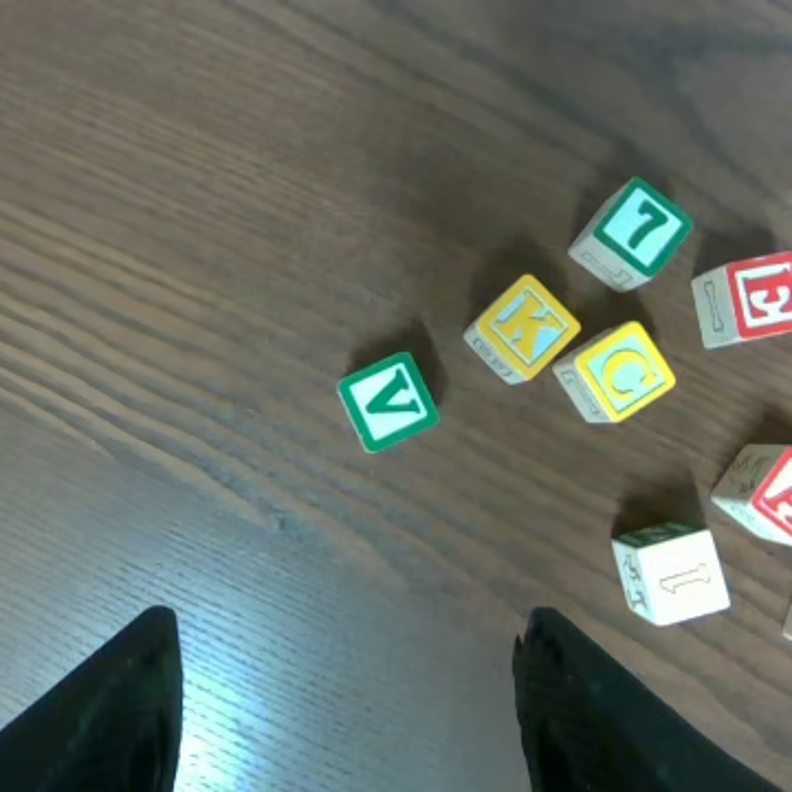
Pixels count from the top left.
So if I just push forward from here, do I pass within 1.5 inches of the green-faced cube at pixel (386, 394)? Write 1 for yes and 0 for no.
0
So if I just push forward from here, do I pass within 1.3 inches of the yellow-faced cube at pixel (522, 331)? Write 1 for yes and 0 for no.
0
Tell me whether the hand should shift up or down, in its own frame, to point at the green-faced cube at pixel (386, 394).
down
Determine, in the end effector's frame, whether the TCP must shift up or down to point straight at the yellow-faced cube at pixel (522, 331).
down
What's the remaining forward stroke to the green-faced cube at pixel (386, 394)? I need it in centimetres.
roughly 17.1 centimetres
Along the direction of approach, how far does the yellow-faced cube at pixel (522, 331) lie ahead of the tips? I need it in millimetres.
roughly 184 millimetres
